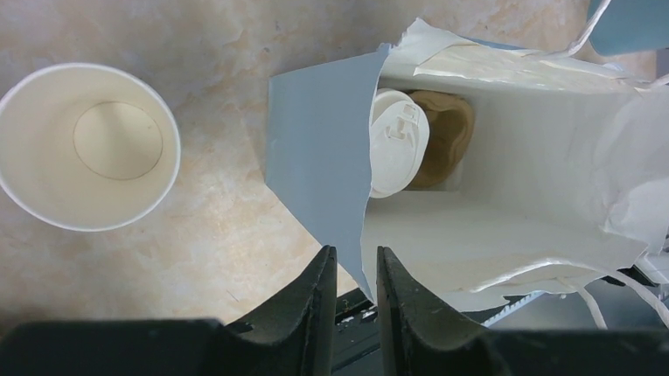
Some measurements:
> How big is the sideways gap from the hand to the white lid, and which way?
1.4 inches right
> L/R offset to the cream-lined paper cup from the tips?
8.2 inches left
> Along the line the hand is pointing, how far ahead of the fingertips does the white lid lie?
6.6 inches
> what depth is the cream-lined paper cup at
11.2 inches
